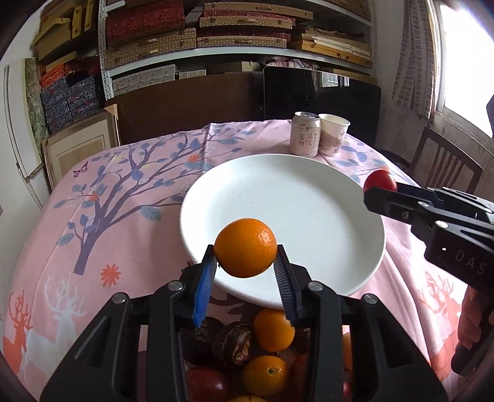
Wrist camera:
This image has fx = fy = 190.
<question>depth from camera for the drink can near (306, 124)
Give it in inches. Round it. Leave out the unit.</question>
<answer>13</answer>
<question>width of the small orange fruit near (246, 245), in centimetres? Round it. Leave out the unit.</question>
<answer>4</answer>
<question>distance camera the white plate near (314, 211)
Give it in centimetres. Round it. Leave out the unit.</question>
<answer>25</answer>
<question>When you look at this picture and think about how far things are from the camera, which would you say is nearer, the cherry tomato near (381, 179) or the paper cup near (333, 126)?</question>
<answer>cherry tomato</answer>
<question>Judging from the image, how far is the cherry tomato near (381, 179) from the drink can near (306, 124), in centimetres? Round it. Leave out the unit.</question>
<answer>26</answer>
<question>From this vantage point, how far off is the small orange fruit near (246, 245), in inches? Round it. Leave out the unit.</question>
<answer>4</answer>
